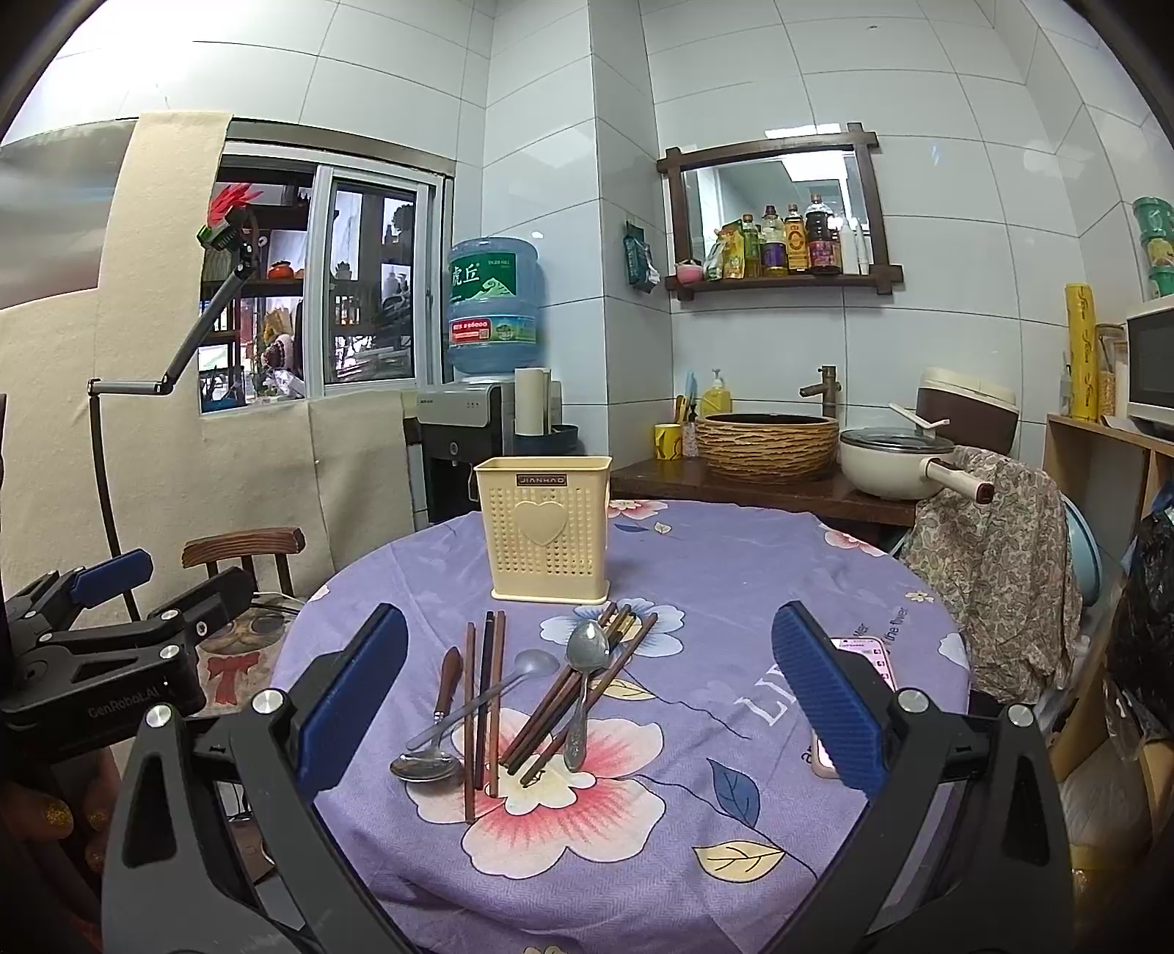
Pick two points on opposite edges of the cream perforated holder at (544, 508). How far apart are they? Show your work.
True span ≈ 13.2 cm
Edge pixels: (485, 530), (606, 530)
Span in the image = 606 - 485 = 121 px
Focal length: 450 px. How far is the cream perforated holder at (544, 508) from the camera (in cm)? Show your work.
Distance from the camera = focal length * true span / span in the image = 450 * 13.2 / 121 = 49.1 cm
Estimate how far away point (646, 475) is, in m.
1.172
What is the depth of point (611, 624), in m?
0.434
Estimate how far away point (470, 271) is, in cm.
109.1
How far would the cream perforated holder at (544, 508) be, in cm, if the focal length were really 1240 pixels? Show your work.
Distance from the camera = focal length * true span / span in the image = 1240 * 13.2 / 121 = 135.3 cm
